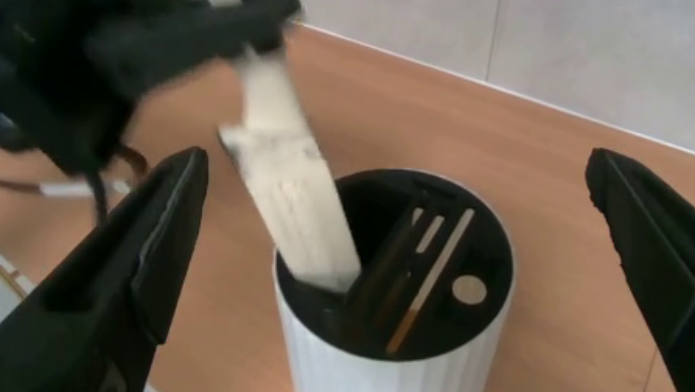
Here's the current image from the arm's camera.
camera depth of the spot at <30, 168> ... 70.1 centimetres
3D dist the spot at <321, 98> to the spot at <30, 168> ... 41.4 centimetres
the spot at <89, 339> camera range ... 7.9 centimetres
